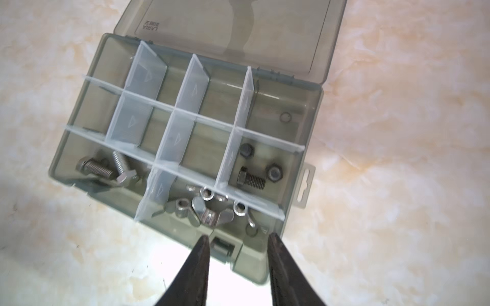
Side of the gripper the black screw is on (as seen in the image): right
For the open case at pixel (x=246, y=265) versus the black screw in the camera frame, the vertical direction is down.
